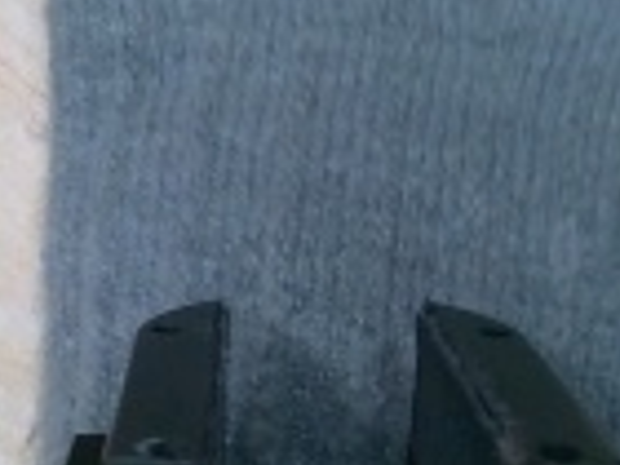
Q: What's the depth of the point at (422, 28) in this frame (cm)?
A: about 13.5 centimeters
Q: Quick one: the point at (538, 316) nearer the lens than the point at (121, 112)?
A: yes
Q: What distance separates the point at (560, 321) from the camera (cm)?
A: about 11.6 centimeters
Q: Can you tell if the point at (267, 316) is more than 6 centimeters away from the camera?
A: yes
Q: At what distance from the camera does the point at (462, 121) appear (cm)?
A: about 12.8 centimeters
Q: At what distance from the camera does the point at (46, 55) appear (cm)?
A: about 15.1 centimeters
